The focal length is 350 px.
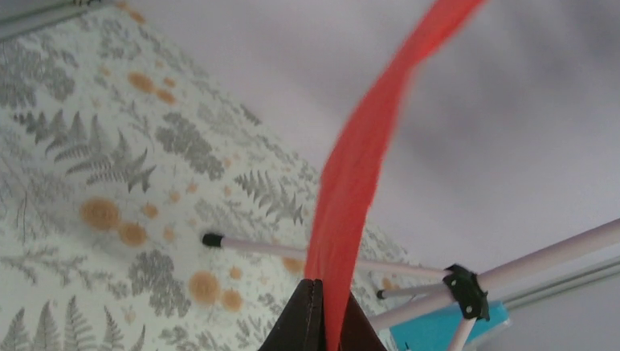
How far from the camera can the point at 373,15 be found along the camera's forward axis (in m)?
0.575

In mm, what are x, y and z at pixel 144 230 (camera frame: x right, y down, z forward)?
(-194, 64, 413)

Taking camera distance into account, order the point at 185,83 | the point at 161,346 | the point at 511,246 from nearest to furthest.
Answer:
1. the point at 161,346
2. the point at 185,83
3. the point at 511,246

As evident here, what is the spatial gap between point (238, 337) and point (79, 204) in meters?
0.237

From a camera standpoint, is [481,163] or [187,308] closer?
[187,308]

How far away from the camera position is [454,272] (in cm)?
38.1

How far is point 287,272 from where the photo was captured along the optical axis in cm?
54.8

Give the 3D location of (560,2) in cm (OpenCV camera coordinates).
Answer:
(39.4, -27.2, 52.9)

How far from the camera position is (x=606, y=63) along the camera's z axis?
22.41 inches

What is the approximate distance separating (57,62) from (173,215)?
0.246 meters

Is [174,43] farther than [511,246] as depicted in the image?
No

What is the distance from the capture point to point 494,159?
70.6 centimetres

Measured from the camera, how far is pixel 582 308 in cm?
83.0

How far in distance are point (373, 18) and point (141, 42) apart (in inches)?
15.41

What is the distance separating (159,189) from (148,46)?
0.927 ft

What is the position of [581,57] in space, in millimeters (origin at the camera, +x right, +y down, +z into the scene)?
(460, -200, 569)

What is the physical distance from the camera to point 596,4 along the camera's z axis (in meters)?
0.524

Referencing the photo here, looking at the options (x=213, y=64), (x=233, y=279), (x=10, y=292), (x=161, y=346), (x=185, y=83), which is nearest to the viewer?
(x=10, y=292)

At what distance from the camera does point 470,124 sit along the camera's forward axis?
66.8 centimetres

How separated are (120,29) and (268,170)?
1.105 ft

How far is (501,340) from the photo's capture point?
92.3 cm

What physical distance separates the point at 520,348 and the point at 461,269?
70.3 centimetres

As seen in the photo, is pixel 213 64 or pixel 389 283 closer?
pixel 213 64
